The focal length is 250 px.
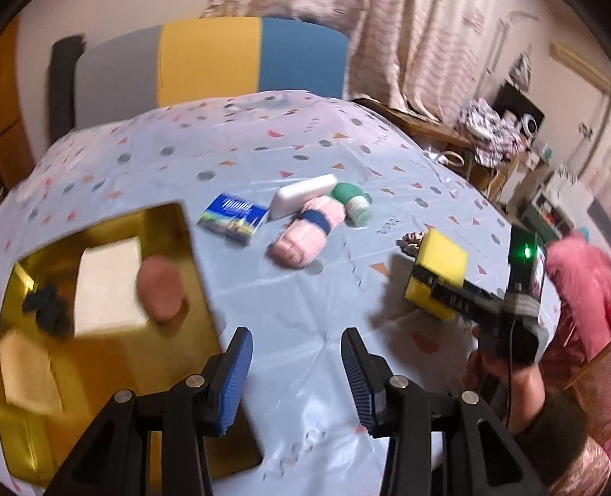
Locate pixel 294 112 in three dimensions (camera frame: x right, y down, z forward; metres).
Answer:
(-0.028, -0.386, 0.636)

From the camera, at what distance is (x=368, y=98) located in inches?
42.02

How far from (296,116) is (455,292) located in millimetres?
606

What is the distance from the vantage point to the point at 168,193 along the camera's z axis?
35.4cm

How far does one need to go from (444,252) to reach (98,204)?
0.530 metres

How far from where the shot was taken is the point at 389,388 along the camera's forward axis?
0.071m

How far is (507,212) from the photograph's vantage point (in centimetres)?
192.2

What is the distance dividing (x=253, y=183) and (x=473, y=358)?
0.402 m

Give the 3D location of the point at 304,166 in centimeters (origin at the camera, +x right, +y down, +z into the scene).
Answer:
(-0.2, -16.2, 47.9)

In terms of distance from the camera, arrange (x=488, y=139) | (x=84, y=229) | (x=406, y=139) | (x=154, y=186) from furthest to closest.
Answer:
(x=488, y=139) → (x=406, y=139) → (x=154, y=186) → (x=84, y=229)

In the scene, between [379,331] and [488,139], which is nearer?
[379,331]

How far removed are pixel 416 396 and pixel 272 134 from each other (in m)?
0.620

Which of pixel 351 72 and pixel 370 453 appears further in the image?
pixel 351 72

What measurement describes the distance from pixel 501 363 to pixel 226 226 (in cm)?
34.3

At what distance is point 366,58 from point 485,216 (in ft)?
3.169

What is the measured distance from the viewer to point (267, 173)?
1.434ft

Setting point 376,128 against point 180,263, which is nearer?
point 180,263

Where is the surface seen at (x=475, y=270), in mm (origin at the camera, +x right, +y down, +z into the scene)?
(307, 34, 372)

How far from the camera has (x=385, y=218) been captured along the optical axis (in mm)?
413

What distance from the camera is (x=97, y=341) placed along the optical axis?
0.178 m

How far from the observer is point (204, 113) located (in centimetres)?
67.7

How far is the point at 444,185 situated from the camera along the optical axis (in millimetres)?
571

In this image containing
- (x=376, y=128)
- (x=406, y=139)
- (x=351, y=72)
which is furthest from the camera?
(x=351, y=72)
